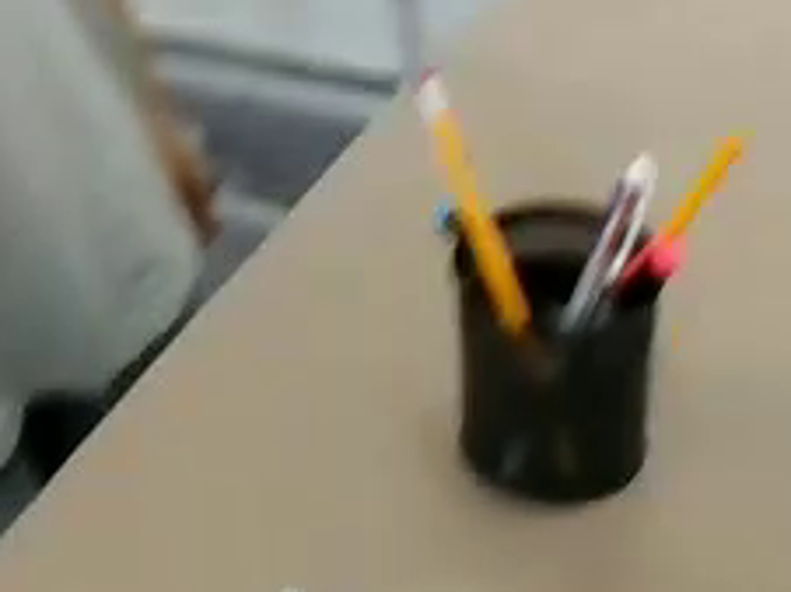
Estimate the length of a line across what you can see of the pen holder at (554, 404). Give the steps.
Physical size ≈ 12.4 cm
Opposite edges: (558, 204), (558, 502)
Size in pixels = 502 - 204 = 298 px
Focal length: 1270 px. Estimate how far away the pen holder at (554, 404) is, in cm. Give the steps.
Depth = focal length × physical size / size in pixels = 1270 × 12.4 / 298 = 52.8 cm
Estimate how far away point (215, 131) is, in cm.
241.0
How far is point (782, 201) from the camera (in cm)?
64.8
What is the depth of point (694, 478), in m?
0.522
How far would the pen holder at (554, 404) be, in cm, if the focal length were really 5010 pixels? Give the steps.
Depth = focal length × physical size / size in pixels = 5010 × 12.4 / 298 = 208.5 cm
